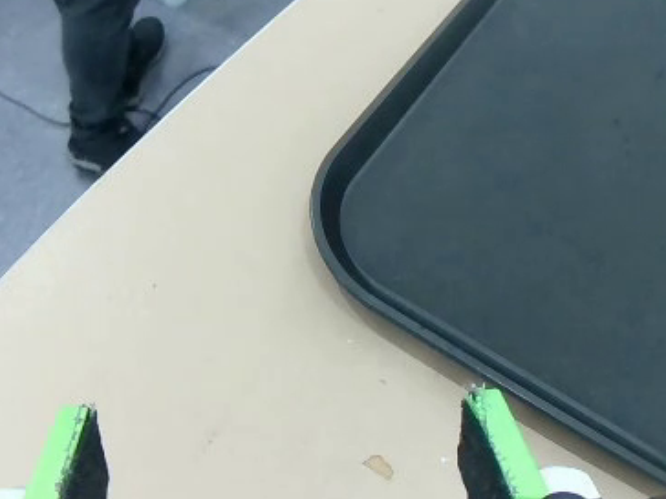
1. Camera distance of the spot at pixel (566, 291), in cm? A rough figure will do. Say it as you would aloud.
Twenty-nine centimetres
2. Camera distance of the black tray @ (591, 167), in cm? A rough figure will do. Say it as you would aloud.
Thirty-three centimetres
3. Camera distance of the spot at pixel (654, 30), in cm? A rough figure will do. Say it as you would aloud.
Thirty-eight centimetres
4. Camera distance of the spot at pixel (48, 74), in cm? A rough figure will do. Say it as you would aloud.
One hundred forty-eight centimetres
5. Camera distance of the spot at pixel (388, 282), in cm? A rough figure will do. Say it as you would aloud.
Twenty-nine centimetres
6. Camera distance of the spot at pixel (172, 445), in cm? A rough figure will do. Say it as you would aloud.
Twenty-six centimetres
7. Estimate the distance from the camera to the spot at pixel (32, 106). Report lengths in cm. A rough figure will do. Say it as you would aloud.
One hundred forty-two centimetres
